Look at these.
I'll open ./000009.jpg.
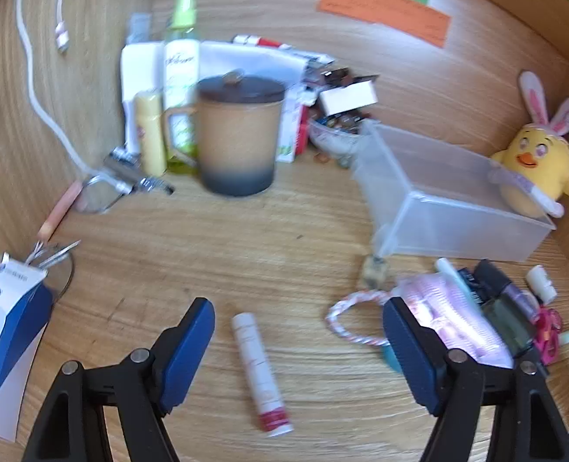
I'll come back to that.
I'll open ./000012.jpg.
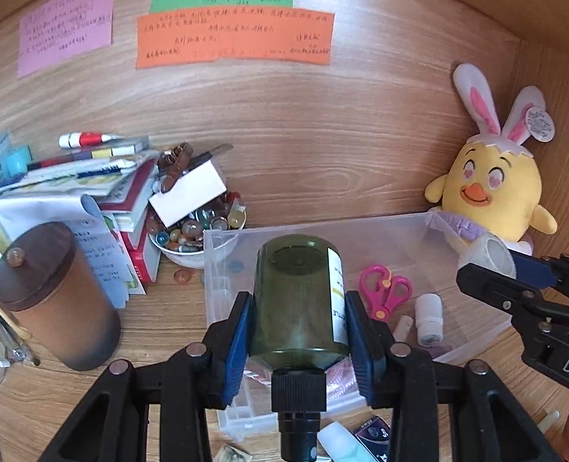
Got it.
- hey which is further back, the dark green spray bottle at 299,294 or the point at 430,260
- the point at 430,260
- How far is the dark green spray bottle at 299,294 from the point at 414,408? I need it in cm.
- approx. 5.9 cm
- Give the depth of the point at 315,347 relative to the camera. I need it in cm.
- approx. 8.5 cm
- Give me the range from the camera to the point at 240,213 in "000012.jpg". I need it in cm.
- approx. 27.9 cm
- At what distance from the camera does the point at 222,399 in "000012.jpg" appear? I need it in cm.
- approx. 6.4 cm
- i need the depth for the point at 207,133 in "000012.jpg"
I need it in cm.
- approx. 28.1 cm
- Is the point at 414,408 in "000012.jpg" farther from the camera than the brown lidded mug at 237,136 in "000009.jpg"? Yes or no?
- no
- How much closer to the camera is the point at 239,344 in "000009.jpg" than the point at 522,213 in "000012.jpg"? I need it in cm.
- 7.3 cm
